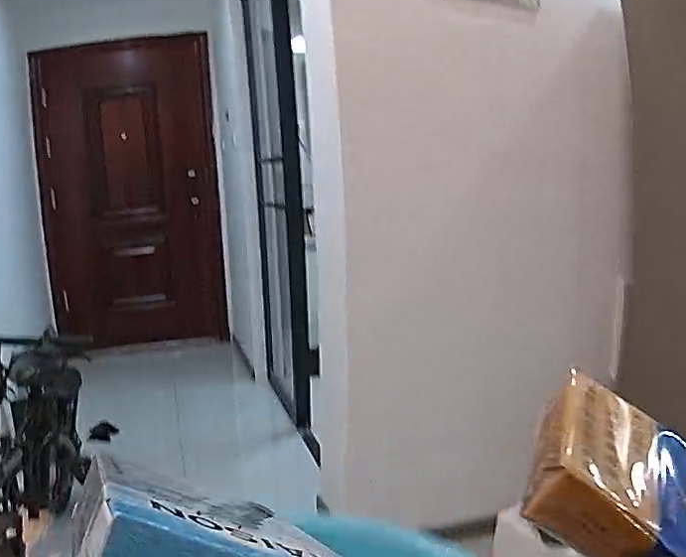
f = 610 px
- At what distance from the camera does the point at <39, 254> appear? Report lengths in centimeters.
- 350 cm
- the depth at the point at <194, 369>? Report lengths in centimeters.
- 357 cm
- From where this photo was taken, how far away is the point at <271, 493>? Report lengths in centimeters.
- 211 cm
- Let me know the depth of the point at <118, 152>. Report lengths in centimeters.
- 376 cm
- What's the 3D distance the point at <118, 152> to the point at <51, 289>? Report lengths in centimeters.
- 102 cm
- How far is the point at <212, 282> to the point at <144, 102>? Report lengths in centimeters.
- 131 cm
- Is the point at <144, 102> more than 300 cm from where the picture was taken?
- Yes
